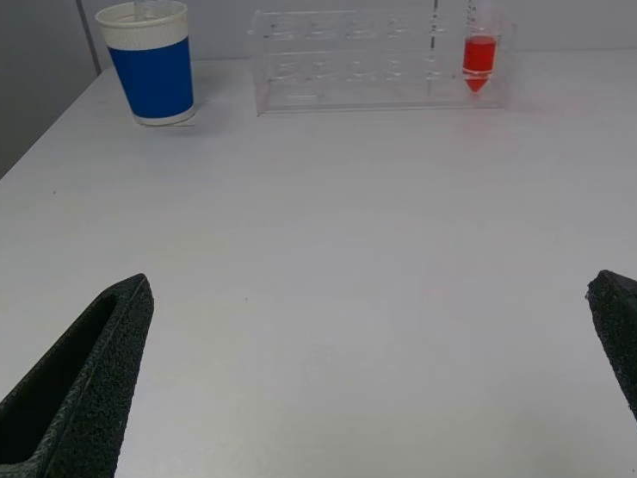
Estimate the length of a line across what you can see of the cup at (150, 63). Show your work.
True span ~ 6.7 cm
Edges: (115, 66), (189, 60)
Span in the image = sqrt((189 - 115)**2 + (66 - 60)**2) = 74 px
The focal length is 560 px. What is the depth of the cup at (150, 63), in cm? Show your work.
Depth = focal length * true span / span in the image = 560 * 6.7 / 74 = 50.7 cm
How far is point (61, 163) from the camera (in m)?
0.48
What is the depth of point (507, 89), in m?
0.54
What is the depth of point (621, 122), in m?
0.50
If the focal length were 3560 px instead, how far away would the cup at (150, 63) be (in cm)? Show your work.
Depth = focal length * true span / span in the image = 3560 * 6.7 / 74 = 322.3 cm
